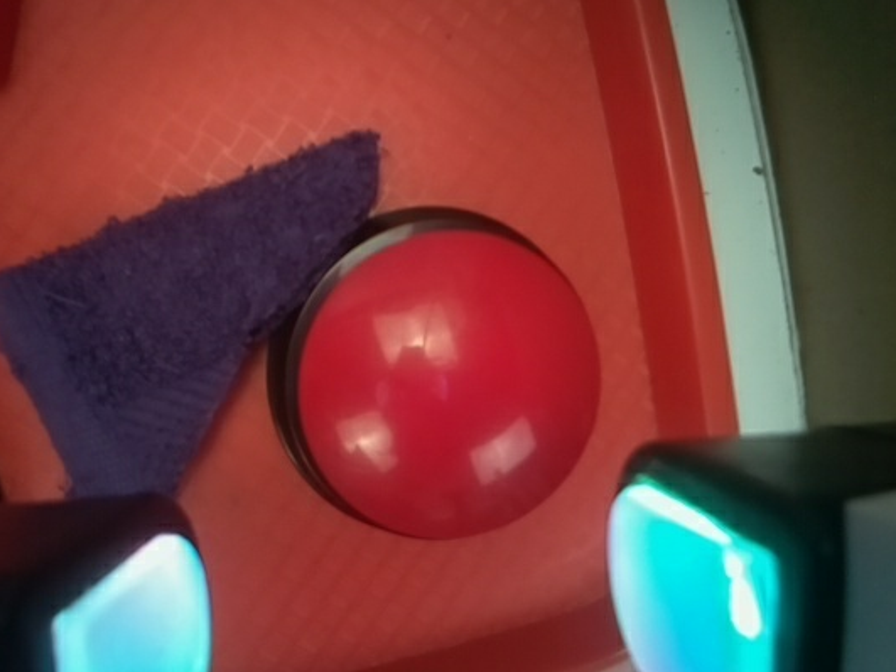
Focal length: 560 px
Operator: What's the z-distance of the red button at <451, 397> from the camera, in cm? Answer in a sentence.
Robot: The camera is separated from the red button at <451, 397> by 12.5 cm.
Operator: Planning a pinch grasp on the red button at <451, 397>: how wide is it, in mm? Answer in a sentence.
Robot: The real-world width of the red button at <451, 397> is close to 75 mm.
